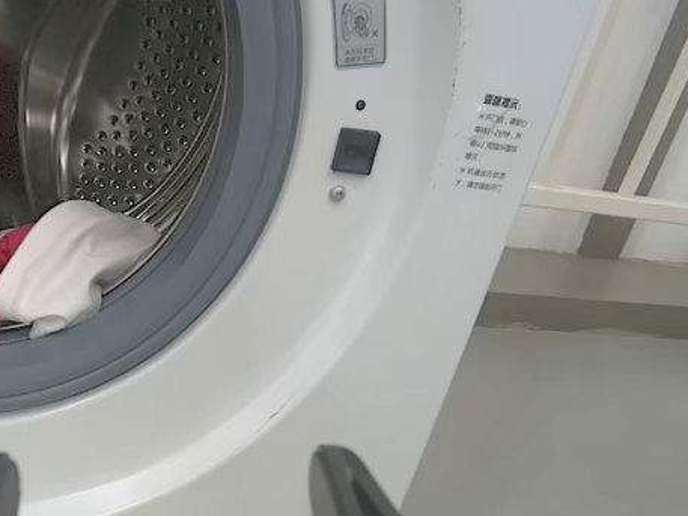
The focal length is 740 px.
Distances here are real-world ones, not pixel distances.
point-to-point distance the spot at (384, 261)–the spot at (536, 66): 11.2 cm
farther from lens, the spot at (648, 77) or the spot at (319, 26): the spot at (648, 77)
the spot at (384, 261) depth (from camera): 40.6 cm
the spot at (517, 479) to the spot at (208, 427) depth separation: 59.3 cm
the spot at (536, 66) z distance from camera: 38.0 cm
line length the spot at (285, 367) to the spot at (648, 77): 128.3 cm
